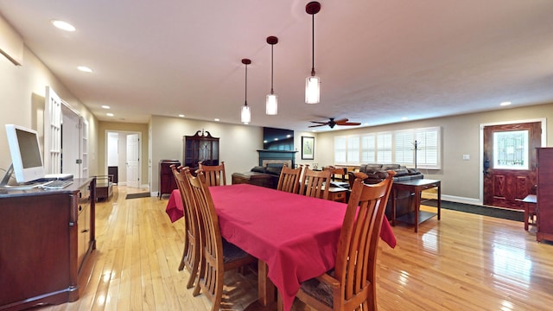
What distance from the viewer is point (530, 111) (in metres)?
4.81

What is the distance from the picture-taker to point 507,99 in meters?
4.28

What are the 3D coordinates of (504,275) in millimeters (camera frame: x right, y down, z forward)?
(2271, 1194, 2225)

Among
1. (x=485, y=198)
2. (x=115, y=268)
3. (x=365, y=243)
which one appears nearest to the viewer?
(x=365, y=243)

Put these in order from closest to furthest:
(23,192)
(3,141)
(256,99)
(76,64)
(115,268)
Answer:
(23,192) → (3,141) → (115,268) → (76,64) → (256,99)

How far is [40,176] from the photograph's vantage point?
6.67 feet

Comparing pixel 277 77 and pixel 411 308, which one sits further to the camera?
pixel 277 77

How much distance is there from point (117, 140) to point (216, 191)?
8324 mm

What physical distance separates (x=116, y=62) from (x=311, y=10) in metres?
2.42

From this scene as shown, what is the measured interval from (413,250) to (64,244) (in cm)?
357

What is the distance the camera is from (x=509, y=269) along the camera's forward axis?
7.70 feet

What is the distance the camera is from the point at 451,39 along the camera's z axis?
2.12 m

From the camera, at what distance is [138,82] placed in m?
3.43

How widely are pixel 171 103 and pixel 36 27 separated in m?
2.81

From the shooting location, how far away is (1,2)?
1.63 metres

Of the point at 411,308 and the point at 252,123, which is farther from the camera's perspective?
the point at 252,123

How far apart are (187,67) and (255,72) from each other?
86cm

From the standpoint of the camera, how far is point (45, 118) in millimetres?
2527

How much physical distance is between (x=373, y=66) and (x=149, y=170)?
630 centimetres

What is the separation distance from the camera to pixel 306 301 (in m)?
1.23

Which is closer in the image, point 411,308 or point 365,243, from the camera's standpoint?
point 365,243

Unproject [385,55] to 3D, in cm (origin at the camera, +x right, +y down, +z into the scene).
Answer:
(121, -110, 246)

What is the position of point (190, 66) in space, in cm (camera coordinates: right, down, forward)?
(-107, -112, 278)
